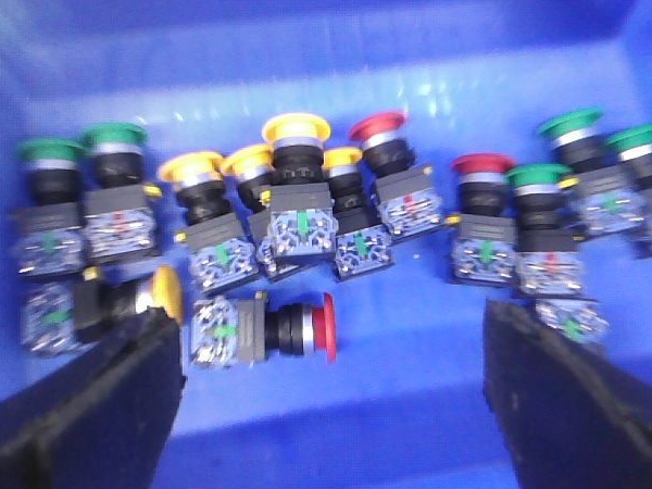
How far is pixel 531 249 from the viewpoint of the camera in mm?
303

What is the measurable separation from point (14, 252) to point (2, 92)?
9.4 cm

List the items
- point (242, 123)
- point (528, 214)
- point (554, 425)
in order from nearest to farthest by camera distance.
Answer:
point (554, 425)
point (528, 214)
point (242, 123)

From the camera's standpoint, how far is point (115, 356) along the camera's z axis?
86 millimetres

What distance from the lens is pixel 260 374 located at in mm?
311

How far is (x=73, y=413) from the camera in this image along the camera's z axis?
0.07 m

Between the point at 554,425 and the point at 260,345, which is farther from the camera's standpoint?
the point at 260,345

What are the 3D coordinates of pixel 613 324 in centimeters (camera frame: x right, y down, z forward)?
(17.3, 4.8, 32.5)

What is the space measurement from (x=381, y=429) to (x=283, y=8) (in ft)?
0.89

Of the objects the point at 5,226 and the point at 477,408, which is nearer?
the point at 5,226

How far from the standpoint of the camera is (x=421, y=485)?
29.6 centimetres

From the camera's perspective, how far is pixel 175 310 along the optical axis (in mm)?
289

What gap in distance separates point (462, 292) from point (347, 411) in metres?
0.10

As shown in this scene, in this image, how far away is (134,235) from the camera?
0.29m

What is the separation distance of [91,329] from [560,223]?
264 mm

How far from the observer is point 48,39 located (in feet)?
1.11

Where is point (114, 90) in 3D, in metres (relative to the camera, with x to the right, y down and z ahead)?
(-0.136, -0.099, 0.340)

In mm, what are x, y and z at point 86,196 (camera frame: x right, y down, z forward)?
(-134, -27, 300)

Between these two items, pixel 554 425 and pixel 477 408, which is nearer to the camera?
pixel 554 425

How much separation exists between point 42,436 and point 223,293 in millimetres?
244

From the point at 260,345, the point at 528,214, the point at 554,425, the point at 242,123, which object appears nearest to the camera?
the point at 554,425

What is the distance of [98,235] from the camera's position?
290 millimetres

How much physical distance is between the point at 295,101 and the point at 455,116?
0.11 m
